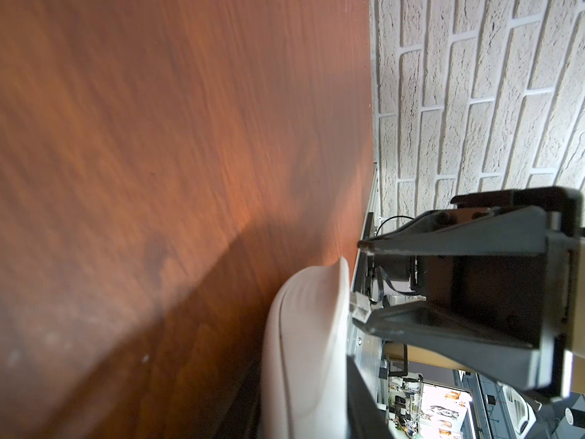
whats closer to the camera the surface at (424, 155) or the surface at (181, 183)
the surface at (181, 183)
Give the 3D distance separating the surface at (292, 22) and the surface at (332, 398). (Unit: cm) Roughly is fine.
roughly 15 centimeters
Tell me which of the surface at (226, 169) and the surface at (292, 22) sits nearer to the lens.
the surface at (226, 169)
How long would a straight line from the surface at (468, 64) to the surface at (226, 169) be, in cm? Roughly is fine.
roughly 61 centimeters
